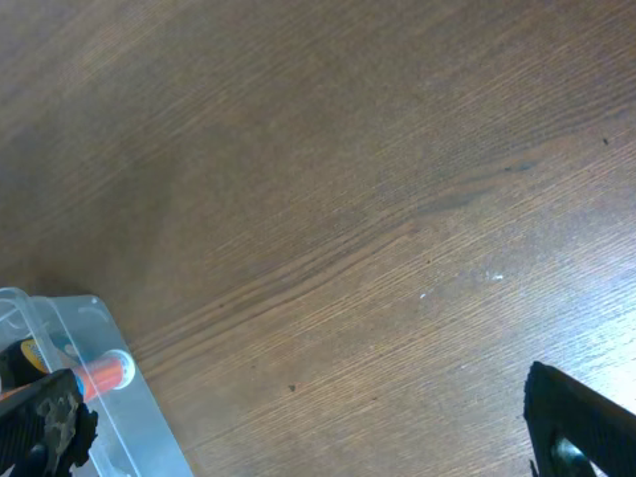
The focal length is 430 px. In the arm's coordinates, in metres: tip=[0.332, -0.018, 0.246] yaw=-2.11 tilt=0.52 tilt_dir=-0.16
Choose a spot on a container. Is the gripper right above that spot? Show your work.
Container: at (135, 449)
Where the gripper would land: (354, 296)
Error right in the image ≈ -0.162 m
Error up in the image ≈ -0.117 m
Image right, in the arm's axes = (cos(yaw), sin(yaw)) = (cos(-2.11), sin(-2.11)) = (-0.513, -0.858)
Image up, in the arm's axes = (-sin(yaw), cos(yaw)) = (0.858, -0.513)
Move = error right · image right + error up · image up = -0.162 · (-0.513, -0.858) + (-0.117) · (0.858, -0.513) = (-0.017, 0.199) m
Goal = tip + move = (0.332, -0.018) + (-0.017, 0.199) = (0.315, 0.181) m
Length of the move = √((-0.017)² + 0.199²) = 0.200 m
Lined up (within 0.02 m)? 0.200 ≥ 0.02, so no
